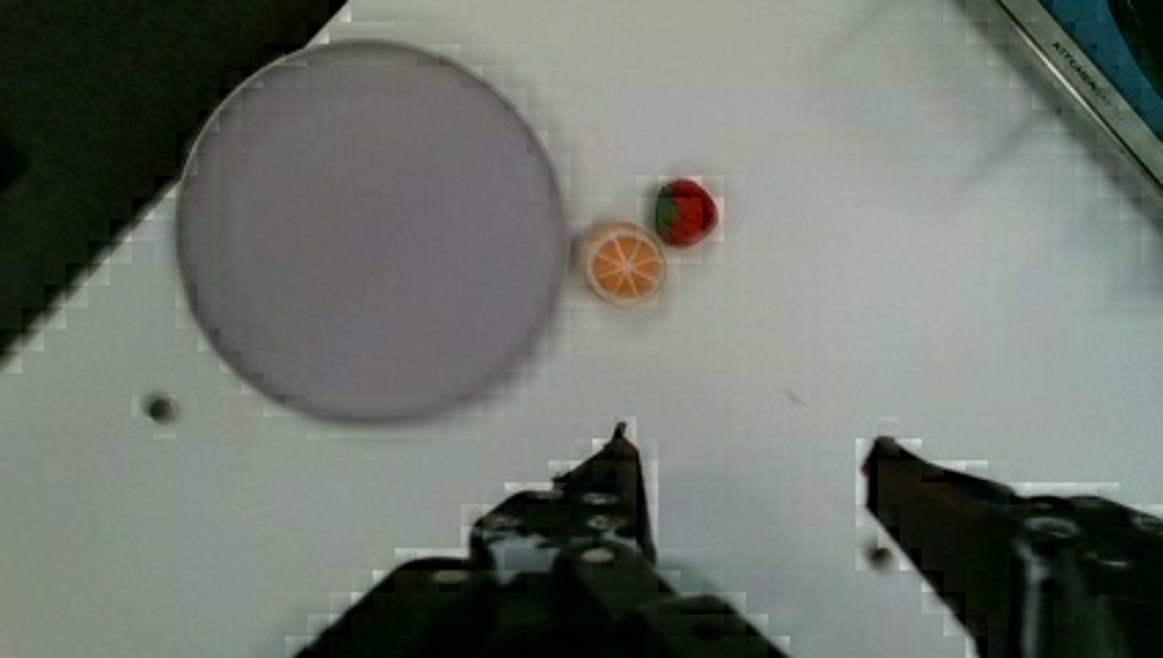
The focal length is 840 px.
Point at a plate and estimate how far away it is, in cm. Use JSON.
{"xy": [371, 228], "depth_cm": 52.5}
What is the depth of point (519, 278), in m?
0.535
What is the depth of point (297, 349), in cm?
52.7
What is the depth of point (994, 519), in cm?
13.0
